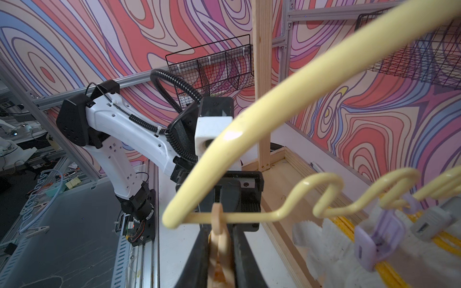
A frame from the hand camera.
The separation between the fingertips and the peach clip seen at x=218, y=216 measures 21 mm.
